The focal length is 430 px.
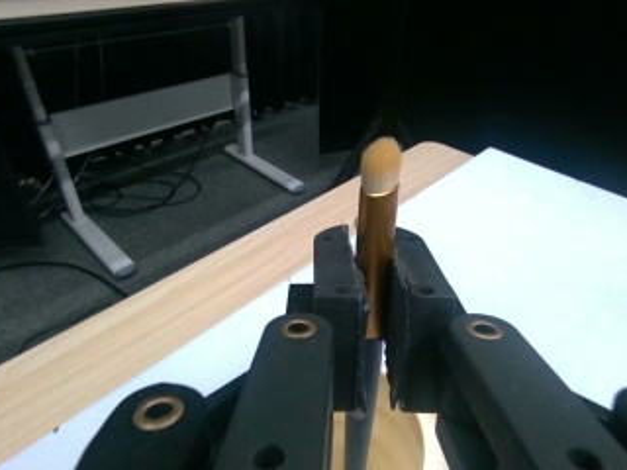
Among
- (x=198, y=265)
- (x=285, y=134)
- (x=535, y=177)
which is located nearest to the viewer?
(x=198, y=265)

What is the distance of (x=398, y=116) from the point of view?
1.563 m

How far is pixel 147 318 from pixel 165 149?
1806 mm

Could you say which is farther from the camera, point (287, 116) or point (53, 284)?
point (287, 116)

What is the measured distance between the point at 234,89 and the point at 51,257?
923 mm

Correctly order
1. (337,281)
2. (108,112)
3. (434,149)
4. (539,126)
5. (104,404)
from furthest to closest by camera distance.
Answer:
1. (108,112)
2. (539,126)
3. (434,149)
4. (104,404)
5. (337,281)

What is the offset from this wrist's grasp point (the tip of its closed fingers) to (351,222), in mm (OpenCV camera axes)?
(31, -22, 380)

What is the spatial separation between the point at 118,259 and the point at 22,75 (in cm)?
59.9

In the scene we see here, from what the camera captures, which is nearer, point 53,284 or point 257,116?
point 53,284

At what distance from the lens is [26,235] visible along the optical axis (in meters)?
1.359

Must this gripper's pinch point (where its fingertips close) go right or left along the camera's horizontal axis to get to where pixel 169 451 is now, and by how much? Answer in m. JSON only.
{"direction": "left", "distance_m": 0.030}

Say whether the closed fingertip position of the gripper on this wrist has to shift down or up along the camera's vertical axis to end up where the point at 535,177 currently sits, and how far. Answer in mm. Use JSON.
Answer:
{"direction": "up", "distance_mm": 83}

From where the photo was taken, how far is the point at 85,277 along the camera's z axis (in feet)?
4.523

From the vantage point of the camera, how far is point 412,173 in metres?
0.584

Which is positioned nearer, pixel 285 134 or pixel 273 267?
pixel 273 267

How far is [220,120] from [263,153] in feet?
1.289

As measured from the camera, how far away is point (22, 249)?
147.9cm

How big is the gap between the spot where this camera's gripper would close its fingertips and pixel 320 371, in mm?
54

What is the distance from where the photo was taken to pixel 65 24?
845mm

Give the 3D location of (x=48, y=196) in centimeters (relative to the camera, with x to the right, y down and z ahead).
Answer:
(-103.1, -14.9, 167.8)

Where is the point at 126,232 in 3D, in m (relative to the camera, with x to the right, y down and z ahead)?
(-0.672, -0.011, 1.550)

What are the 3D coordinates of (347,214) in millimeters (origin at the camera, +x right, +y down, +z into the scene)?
(41, -24, 505)

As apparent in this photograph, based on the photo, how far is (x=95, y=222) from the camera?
1589mm

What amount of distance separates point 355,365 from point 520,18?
1179 millimetres

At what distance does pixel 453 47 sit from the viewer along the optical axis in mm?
1247

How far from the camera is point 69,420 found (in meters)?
0.280
